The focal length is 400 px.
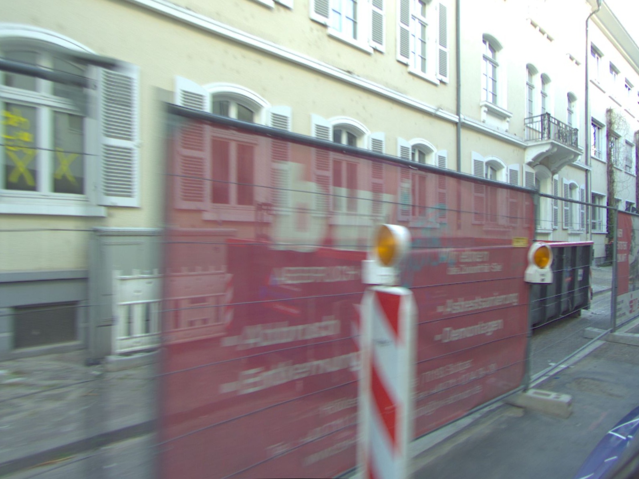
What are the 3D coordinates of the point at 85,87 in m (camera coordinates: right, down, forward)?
(-0.77, -0.48, 1.27)

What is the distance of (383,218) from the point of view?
226cm

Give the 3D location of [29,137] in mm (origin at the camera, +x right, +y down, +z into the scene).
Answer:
(-3805, -1286, 5027)

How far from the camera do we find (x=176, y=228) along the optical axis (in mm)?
1455

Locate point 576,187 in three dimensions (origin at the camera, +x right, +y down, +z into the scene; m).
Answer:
(12.26, -2.43, 19.52)

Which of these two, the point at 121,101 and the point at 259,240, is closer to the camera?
the point at 121,101

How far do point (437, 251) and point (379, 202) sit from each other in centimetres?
80

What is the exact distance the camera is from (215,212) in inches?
62.9

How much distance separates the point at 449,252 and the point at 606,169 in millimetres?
25393

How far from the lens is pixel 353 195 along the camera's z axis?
219 cm

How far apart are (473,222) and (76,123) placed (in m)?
5.34

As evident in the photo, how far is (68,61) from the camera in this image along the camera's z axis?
1315mm

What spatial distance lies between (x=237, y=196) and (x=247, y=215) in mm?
214

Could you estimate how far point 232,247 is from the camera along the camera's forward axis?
5.51 feet

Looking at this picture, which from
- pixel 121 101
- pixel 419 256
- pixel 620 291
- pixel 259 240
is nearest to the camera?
pixel 121 101

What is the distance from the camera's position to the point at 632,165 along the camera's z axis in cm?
2782

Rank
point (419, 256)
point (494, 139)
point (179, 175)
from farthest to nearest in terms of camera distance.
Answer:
point (494, 139), point (419, 256), point (179, 175)

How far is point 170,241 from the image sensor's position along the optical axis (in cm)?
158

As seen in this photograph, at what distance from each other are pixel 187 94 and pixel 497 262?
2.80 meters

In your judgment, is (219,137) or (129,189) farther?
(219,137)

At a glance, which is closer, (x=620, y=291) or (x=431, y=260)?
(x=431, y=260)

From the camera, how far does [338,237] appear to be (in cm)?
209

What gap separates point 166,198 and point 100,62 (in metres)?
0.52
